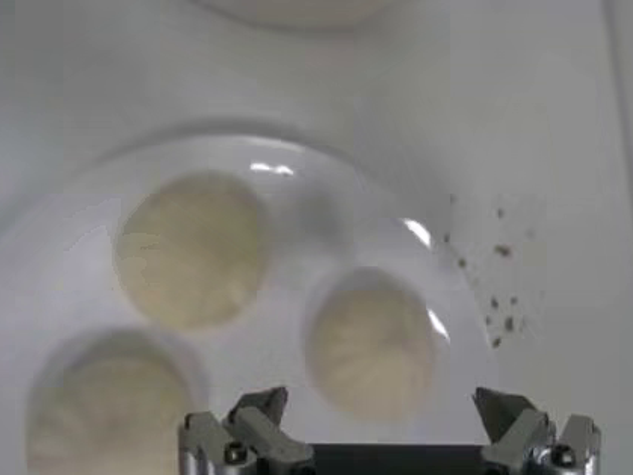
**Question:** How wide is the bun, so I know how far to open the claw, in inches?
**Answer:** The physical width of the bun comes out to 3.3 in.

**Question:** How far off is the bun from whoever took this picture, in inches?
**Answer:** The bun lies at roughly 12.4 in from the camera.

